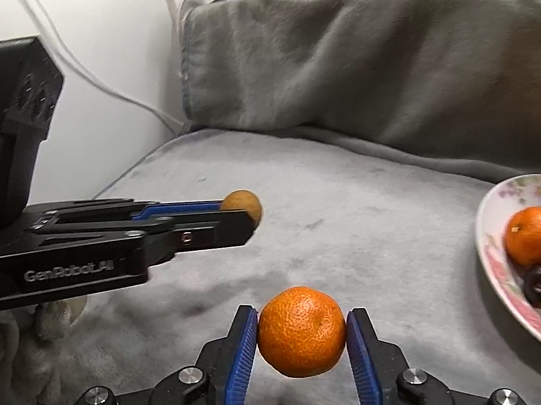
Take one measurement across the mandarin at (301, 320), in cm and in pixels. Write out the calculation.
Physical size ≈ 3.6 cm
Opposite edges: (301, 286), (301, 378)
Size in the image = 378 - 286 = 92 px
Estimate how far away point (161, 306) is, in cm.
22.0
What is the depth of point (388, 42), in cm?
24.3
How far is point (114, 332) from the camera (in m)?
0.204
